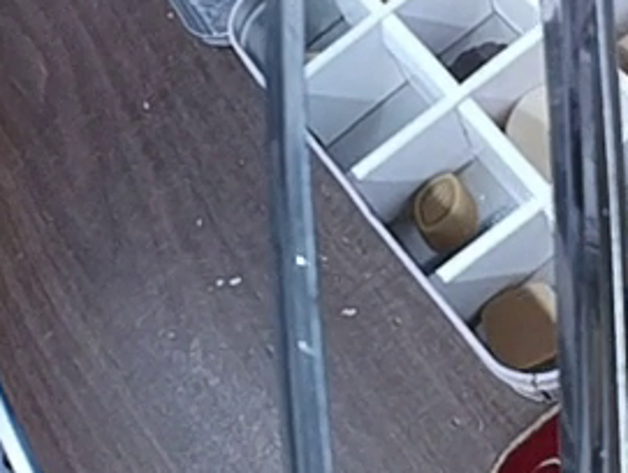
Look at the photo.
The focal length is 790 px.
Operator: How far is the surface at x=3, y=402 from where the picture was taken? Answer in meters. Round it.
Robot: around 0.34 meters
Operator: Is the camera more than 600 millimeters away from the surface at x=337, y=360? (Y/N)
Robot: N
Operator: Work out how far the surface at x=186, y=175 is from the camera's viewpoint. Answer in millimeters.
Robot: around 341 millimeters
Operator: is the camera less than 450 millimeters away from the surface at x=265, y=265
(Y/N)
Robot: Y
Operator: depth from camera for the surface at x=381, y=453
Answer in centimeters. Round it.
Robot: around 27 centimeters
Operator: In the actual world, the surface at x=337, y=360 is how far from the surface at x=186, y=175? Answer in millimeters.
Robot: around 109 millimeters
